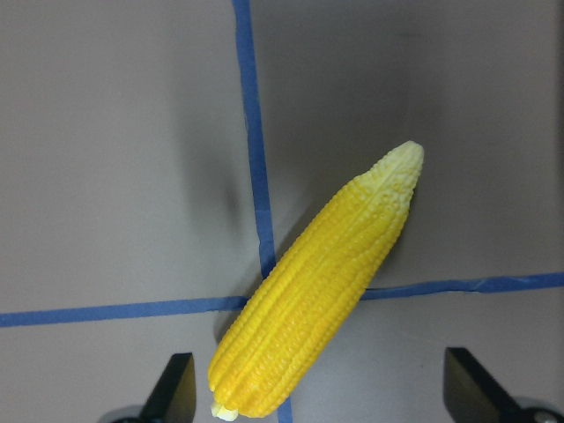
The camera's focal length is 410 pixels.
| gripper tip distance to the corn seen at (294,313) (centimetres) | 6.3 |
